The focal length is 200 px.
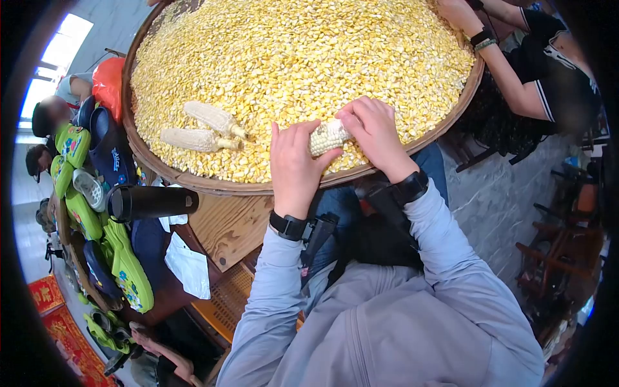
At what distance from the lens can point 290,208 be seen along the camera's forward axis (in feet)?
0.949

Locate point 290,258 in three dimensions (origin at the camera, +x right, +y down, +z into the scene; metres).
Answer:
(-0.037, 0.106, 0.296)

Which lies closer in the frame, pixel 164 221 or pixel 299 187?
pixel 299 187

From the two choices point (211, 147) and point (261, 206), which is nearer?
point (211, 147)

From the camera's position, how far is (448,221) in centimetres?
25.8

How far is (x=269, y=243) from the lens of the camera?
0.295m

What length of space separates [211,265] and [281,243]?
0.310 metres

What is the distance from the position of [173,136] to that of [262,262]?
0.329 metres

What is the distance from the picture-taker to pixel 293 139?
0.281 m

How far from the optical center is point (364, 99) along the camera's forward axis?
282 mm

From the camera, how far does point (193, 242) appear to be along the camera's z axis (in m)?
0.451

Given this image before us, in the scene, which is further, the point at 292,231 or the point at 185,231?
the point at 185,231

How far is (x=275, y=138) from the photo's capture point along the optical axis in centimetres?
30.5

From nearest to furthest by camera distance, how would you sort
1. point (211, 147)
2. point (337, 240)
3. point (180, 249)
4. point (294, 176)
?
1. point (294, 176)
2. point (211, 147)
3. point (337, 240)
4. point (180, 249)

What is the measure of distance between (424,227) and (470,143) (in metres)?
0.890

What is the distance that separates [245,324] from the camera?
0.865ft

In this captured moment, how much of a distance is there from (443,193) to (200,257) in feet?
2.275

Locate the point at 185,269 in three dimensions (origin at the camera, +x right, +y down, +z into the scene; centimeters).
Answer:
(-37.9, 23.3, 45.8)

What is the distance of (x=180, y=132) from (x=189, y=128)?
4.8 centimetres

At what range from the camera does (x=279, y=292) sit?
0.962 ft

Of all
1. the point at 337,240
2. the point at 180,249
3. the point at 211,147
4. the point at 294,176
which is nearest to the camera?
the point at 294,176

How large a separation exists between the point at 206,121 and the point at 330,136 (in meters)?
0.256

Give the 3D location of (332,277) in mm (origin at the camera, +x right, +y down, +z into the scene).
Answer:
(38, 177, 375)
